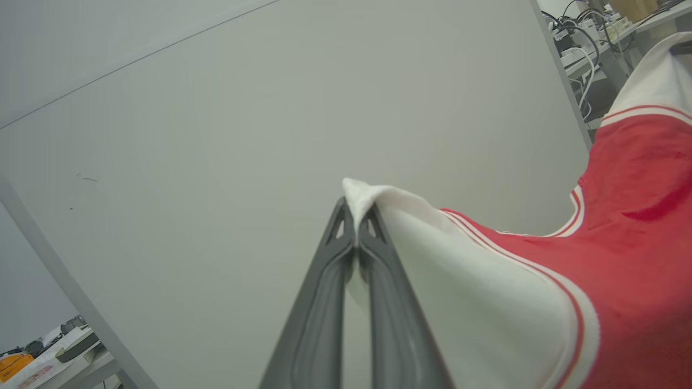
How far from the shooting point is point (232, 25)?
1.621 ft

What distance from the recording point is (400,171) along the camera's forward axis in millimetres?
565

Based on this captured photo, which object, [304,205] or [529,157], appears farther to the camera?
[529,157]

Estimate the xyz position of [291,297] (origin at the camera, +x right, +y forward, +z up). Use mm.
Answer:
(-108, 527, -225)

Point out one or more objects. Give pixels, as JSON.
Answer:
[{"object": "white sleeve", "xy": [476, 280]}]

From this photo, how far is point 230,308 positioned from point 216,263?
9.2cm

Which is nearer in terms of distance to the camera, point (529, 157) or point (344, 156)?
point (344, 156)

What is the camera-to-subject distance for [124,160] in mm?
466

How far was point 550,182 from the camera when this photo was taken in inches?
25.98

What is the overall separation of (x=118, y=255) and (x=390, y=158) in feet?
1.801

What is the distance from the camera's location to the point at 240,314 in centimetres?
50.8

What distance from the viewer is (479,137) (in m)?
0.596

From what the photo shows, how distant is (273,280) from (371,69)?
471mm

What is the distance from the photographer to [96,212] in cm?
46.0

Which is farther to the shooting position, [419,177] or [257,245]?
[419,177]

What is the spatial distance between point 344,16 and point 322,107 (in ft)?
0.637

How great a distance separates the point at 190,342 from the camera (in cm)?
49.2

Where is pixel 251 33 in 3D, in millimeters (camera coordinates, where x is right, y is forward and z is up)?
(-180, 501, 294)
